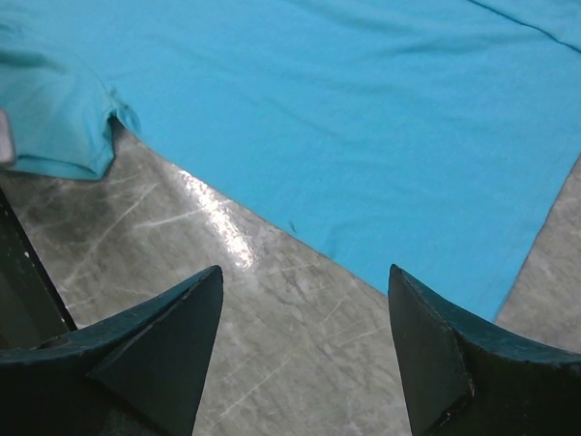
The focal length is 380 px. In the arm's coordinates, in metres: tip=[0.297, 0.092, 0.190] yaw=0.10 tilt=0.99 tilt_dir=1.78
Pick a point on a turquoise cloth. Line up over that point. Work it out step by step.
Turquoise cloth: pixel (411, 134)
Going straight down, the gripper lands at: (347, 274)
Error right in the picture ≈ 0.056 m
Error up in the picture ≈ 0.120 m
Picture right, in the arm's axes = (cos(yaw), sin(yaw)) = (cos(0.10), sin(0.10)) = (0.995, 0.100)
Picture up, in the arm's axes = (-sin(yaw), cos(yaw)) = (-0.100, 0.995)
Move = error right × picture right + error up × picture up = 0.056 × (0.995, 0.100) + 0.120 × (-0.100, 0.995) = (0.044, 0.125) m
New position = tip + move = (0.297, 0.092) + (0.044, 0.125) = (0.341, 0.217) m
Distance to move = √(0.044² + 0.125²) = 0.133 m
Lined up before moving (within 0.02 m)? 0.133 ≥ 0.02, so no
